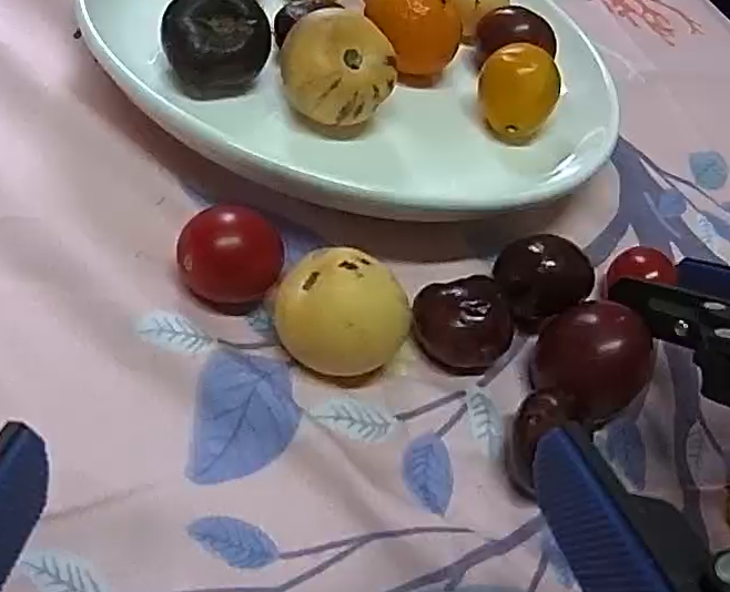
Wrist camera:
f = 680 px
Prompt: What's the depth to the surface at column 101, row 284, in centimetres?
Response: Roughly 20.1 centimetres.

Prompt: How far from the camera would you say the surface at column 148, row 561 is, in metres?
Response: 0.155 metres from the camera.

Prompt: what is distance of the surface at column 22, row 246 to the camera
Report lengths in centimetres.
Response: I'd estimate 20.0 centimetres.

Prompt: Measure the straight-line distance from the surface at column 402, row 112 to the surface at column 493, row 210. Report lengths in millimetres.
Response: Estimated: 85 millimetres.

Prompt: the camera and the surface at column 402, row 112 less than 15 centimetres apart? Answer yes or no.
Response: No.

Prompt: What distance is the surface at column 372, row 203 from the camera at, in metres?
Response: Close to 0.215 metres.

